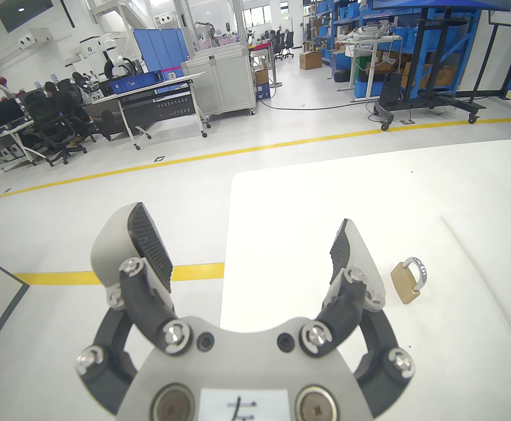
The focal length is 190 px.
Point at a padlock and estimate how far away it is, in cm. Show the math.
Position in the image: (407, 280)
Opposite edges: (402, 262), (418, 295)
Span in the image = √((418 − 402)² + (295 − 262)²) = 37 px
Real span ≈ 4.4 cm
Depth = focal length × real span ÷ span in the image = 190 × 4.4 ÷ 37 = 22.6 cm
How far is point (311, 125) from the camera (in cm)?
250.6
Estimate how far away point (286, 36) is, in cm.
633.7
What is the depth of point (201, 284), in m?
1.15
